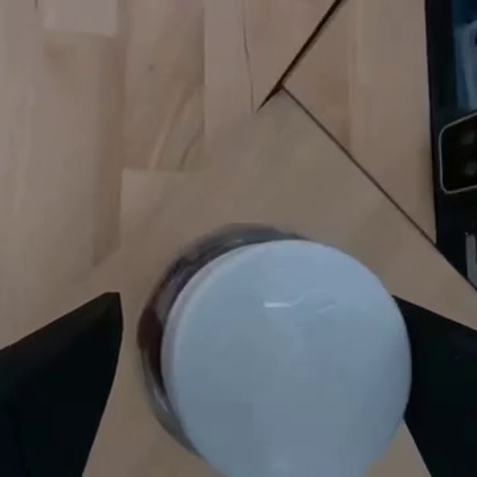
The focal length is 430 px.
(1) What left-right shift would put the TCP in line with the white cap, in millimeters? No need to be exact.
Solution: 4 millimeters to the right.
(2) The white cap is how far from the camera?
A) 82 millimeters
B) 44 millimeters
C) 12 millimeters
D) 23 millimeters
Solution: A
